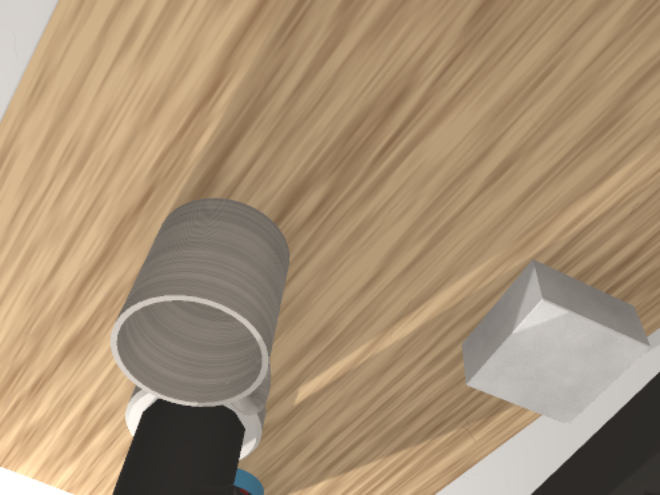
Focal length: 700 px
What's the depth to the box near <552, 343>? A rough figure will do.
388 mm.
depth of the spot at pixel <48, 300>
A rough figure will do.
447 mm.
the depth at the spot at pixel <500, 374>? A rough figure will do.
406 mm.
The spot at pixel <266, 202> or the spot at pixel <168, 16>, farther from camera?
The spot at pixel <266, 202>.
